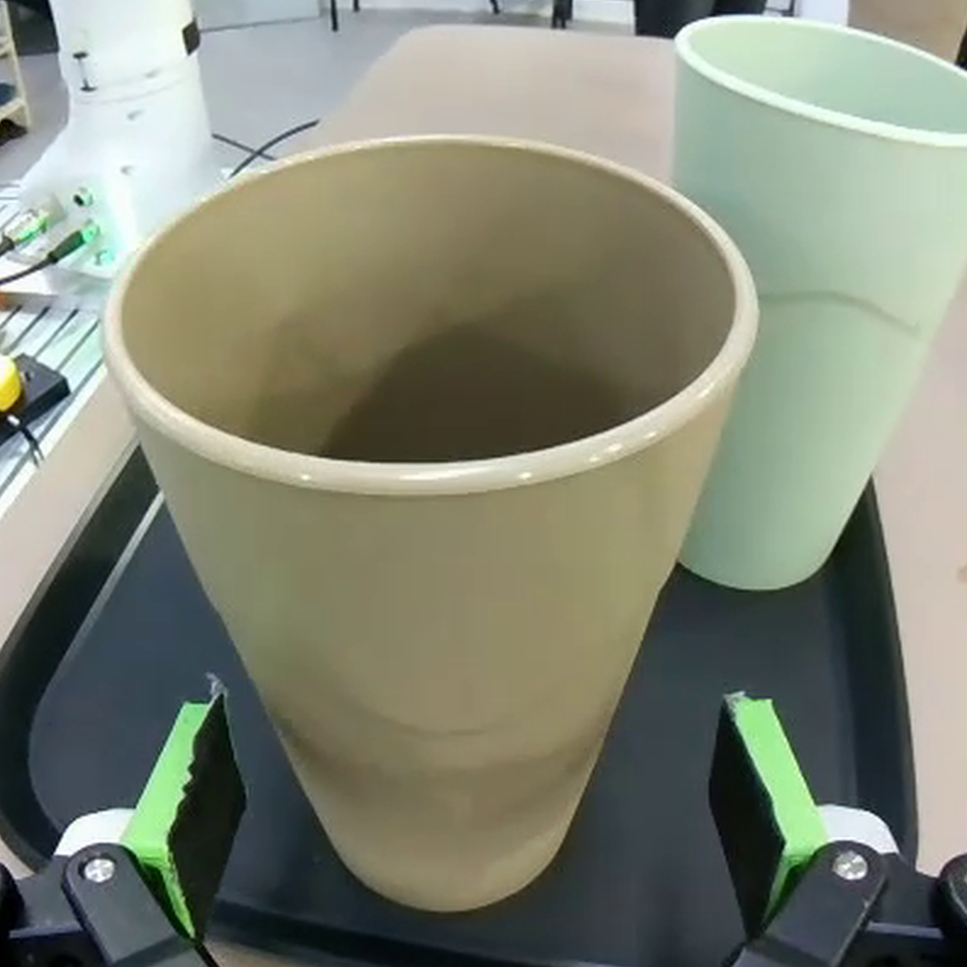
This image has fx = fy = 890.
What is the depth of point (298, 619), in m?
0.106
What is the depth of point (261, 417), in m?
0.155
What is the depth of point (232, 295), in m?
0.140
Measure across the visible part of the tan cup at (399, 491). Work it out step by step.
Actual size: about 7.5 cm
Endpoints: (114, 380), (659, 593)
Apparent size = sqrt((659 - 114)^2 + (593 - 380)^2) = 585 px
